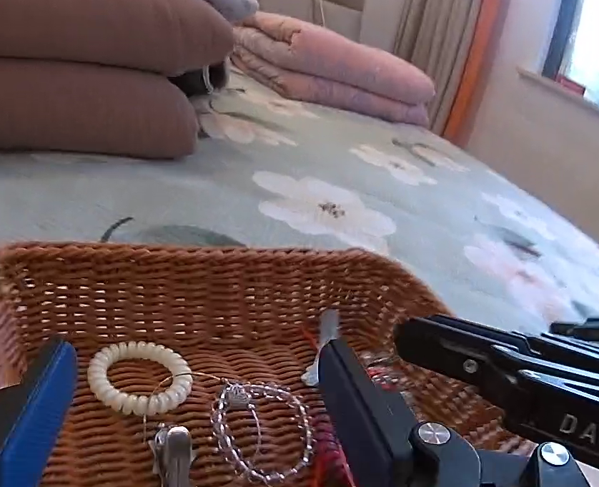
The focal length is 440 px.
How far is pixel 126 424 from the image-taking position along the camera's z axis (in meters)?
0.19

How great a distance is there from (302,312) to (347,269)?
0.05 m

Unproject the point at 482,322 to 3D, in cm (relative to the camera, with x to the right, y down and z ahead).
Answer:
(19.9, 8.2, 43.8)

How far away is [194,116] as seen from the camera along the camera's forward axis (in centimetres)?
54.1

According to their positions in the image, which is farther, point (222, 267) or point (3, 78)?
point (3, 78)

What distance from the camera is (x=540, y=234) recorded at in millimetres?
857

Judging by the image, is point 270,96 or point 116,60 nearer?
point 116,60

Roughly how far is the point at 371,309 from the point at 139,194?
262mm

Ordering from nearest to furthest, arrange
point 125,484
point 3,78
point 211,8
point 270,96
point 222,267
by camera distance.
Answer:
point 125,484 < point 222,267 < point 3,78 < point 211,8 < point 270,96

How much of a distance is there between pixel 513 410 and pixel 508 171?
2053 millimetres

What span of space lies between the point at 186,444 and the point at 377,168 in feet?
2.34

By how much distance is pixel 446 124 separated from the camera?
2.04m

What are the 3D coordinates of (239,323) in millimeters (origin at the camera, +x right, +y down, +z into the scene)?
(-37, 51, 276)

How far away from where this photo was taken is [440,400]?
27.0 centimetres

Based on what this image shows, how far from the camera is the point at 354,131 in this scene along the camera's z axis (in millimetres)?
1079

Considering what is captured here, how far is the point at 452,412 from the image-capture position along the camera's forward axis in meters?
0.26

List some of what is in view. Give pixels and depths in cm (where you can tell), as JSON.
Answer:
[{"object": "white coil bracelet", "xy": [139, 375]}, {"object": "clear bead bracelet", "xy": [262, 431]}, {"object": "silver clip", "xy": [176, 485], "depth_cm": 16.6}, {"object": "pink quilt", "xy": [339, 63], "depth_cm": 121.5}, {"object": "brown wicker basket", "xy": [39, 284], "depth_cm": 20.4}]

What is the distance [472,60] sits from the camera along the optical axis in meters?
1.88
